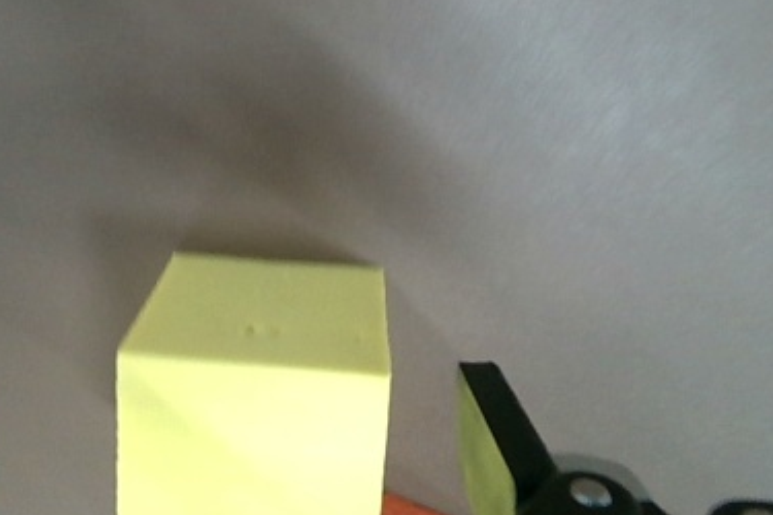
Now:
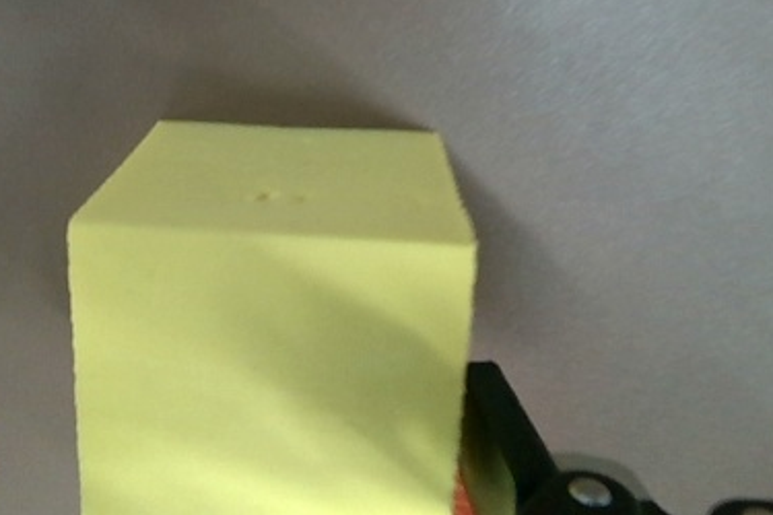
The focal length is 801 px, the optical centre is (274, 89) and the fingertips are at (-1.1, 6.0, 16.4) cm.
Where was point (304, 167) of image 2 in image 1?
[280, 303]
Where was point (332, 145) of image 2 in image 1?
[304, 279]
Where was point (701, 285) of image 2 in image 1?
[580, 386]
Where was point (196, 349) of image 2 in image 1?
[203, 444]
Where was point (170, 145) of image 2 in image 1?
[184, 280]
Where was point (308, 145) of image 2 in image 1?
[286, 279]
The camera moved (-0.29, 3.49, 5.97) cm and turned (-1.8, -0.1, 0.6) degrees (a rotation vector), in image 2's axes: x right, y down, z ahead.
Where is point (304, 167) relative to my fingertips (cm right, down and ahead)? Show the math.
In image 1: (280, 303)
Lens distortion: small
Corrected for the turn = (280, 303) rotated by (1.8, 0.1, -0.6) degrees = (283, 276)
Shift in y = 276 - 167 = 109 px
Pixels from centre = 276 - 89 = 187 px
Depth = (focal length * move down - pixels from centre * move ahead) / shift = (801 * 3.49 - 187 * 5.97) / 109 = (2795.49 - 1116.39) / 109 = 1679.1 / 109 = 15.4 cm
Right of the camera = (x - centre x) * depth / focal length = (304 - 274) * 15.4 / 801 = 0.6 cm
Down from the camera = (y - centre y) * depth / focal length = (167 - 89) * 15.4 / 801 = 1.5 cm
From the fingertips = (right, down, depth) - fingertips = (0.6, 1.5, 15.4) - (-1.1, 6.0, 16.4) = (1.7, -4.5, -1.0) cm
Is that point where the fingertips would close? no
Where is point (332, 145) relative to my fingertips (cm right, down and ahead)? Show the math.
In image 1: (304, 279)
Lens distortion: small
Corrected for the turn = (304, 279) rotated by (1.8, 0.1, -0.6) degrees = (307, 252)
Shift in y = 252 - 145 = 107 px
Pixels from centre = 252 - 89 = 163 px
Depth = (focal length * move down - pixels from centre * move ahead) / shift = (801 * 3.49 - 163 * 5.97) / 107 = (2795.49 - 973.11) / 107 = 1822.38 / 107 = 17.0 cm
Right of the camera = (x - centre x) * depth / focal length = (332 - 274) * 17.0 / 801 = 1.2 cm
Down from the camera = (y - centre y) * depth / focal length = (145 - 89) * 17.0 / 801 = 1.2 cm
From the fingertips = (right, down, depth) - fingertips = (1.2, 1.2, 17.0) - (-1.1, 6.0, 16.4) = (2.3, -4.8, 0.6) cm
Is that point where the fingertips would close? no
